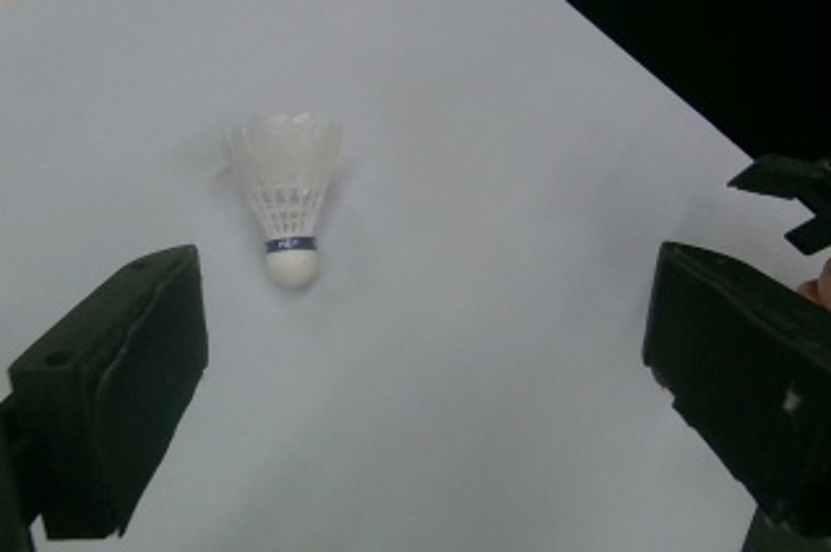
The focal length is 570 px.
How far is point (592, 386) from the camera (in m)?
0.32
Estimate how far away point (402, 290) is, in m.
0.31
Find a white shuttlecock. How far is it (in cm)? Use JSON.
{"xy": [282, 149], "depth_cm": 27.1}
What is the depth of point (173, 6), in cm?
34.8
